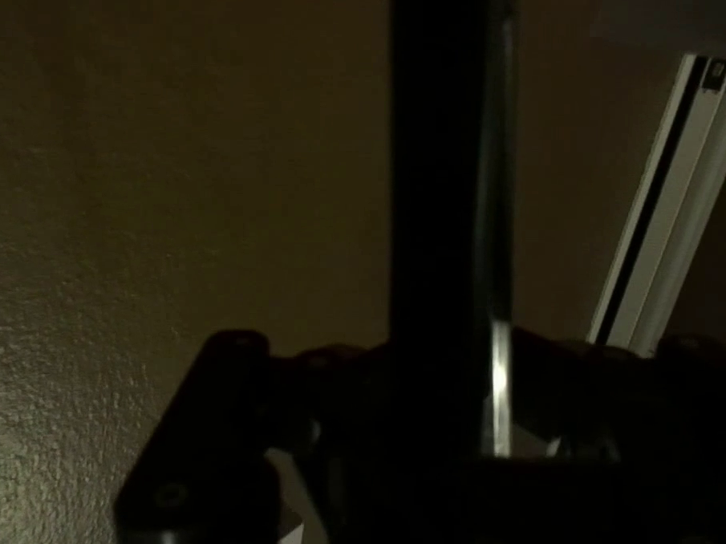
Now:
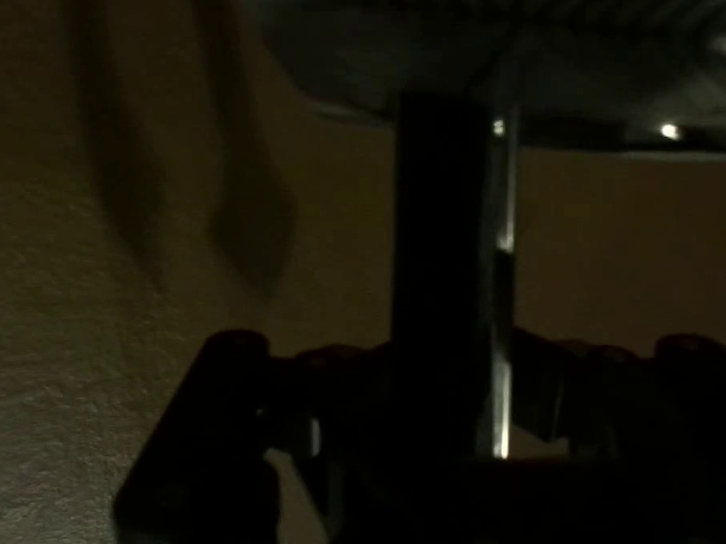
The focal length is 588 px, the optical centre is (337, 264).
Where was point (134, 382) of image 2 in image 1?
out of view
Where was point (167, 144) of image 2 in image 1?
out of view
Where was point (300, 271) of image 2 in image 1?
[81, 36]
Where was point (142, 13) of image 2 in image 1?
out of view
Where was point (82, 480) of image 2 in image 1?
out of view
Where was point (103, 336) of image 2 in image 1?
out of view
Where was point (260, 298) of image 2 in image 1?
[30, 66]
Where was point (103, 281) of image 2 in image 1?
out of view
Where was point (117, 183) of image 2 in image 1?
out of view
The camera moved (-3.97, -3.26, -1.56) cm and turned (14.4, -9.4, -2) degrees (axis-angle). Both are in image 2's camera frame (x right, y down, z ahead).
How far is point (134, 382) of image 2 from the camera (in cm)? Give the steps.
In image 1: out of view, so can't triangulate
Depth ≈ 23.3 cm
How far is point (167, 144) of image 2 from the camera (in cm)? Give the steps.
In image 1: out of view, so can't triangulate
Depth ≈ 21.7 cm
